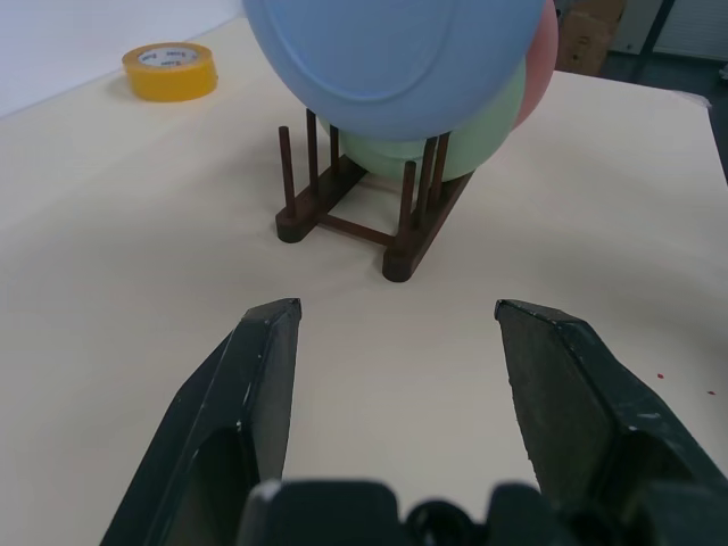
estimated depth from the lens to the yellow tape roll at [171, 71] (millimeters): 510
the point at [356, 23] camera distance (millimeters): 236
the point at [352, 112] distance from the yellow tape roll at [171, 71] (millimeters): 351
